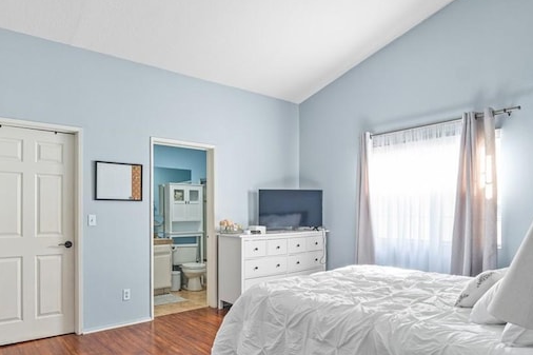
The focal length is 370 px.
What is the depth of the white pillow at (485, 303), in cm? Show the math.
Edge pixels: (502, 278), (501, 324)
True size ~ 21.3 cm
Size in the image = sqrt((502 - 501)**2 + (324 - 278)**2) = 46 px
Distance = focal length * true size / size in the image = 370 * 21.3 / 46 = 171.3 cm
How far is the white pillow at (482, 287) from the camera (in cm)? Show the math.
Edge pixels: (459, 307), (499, 268)
True size ~ 29.6 cm
Size in the image = sqrt((499 - 459)**2 + (307 - 268)**2) = 56 px
Distance = focal length * true size / size in the image = 370 * 29.6 / 56 = 195.6 cm
